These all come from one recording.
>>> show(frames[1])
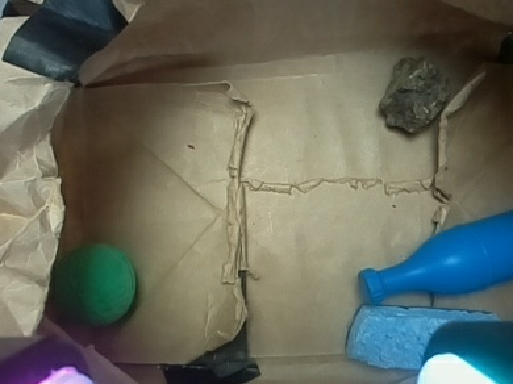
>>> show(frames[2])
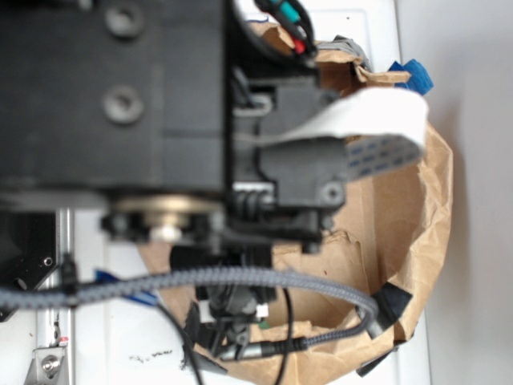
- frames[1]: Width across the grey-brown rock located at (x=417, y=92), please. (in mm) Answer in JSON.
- {"value_mm": 30}
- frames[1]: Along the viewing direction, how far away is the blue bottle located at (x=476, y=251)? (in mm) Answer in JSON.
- {"value_mm": 201}
